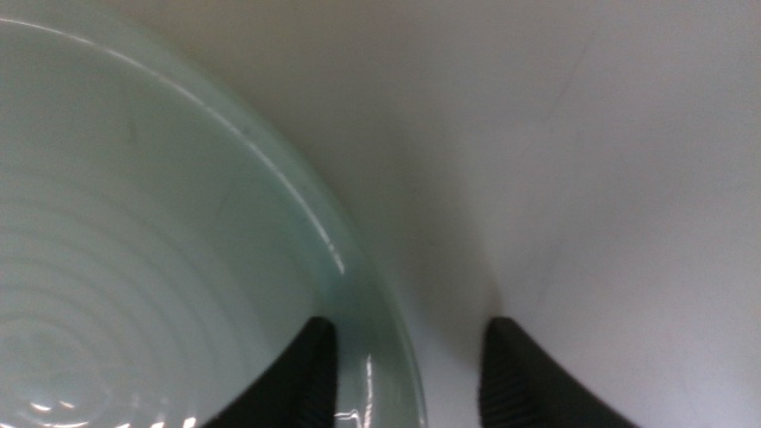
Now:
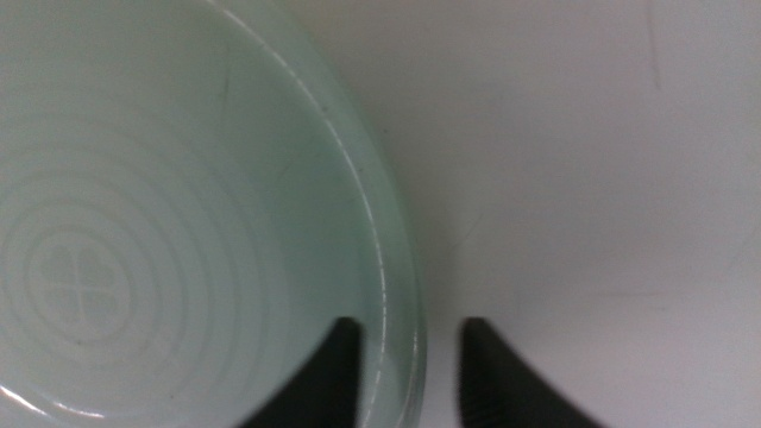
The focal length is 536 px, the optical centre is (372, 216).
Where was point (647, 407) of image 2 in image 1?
out of view
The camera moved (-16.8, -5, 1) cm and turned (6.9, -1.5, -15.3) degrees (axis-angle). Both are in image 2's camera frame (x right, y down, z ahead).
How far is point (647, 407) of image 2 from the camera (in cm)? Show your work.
Same point in image 1: out of view, so can't triangulate
Estimated depth ≈ 11.9 cm
